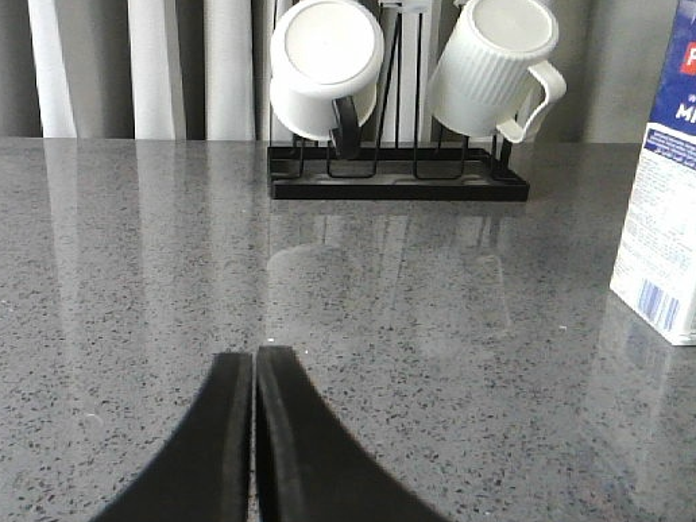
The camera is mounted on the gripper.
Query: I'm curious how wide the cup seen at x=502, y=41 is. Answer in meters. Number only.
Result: 0.098
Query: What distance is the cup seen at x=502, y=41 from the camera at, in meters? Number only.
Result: 0.506
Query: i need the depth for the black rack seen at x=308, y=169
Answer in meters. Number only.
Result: 0.653
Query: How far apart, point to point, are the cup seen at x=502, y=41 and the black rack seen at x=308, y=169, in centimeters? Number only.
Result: 21.8
